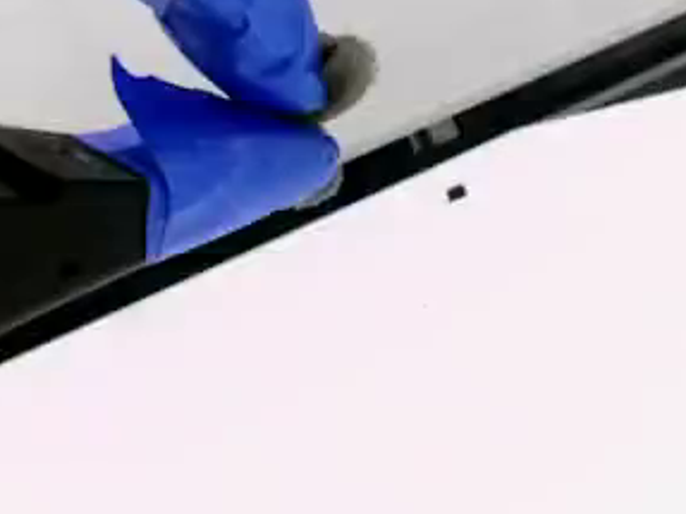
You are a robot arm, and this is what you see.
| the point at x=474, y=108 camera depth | 0.875 meters |
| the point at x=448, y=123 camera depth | 0.875 meters |
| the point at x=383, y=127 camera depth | 0.841 meters |
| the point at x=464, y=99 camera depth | 0.867 meters |
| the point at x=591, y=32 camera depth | 0.904 meters |
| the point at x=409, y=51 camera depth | 0.842 meters |
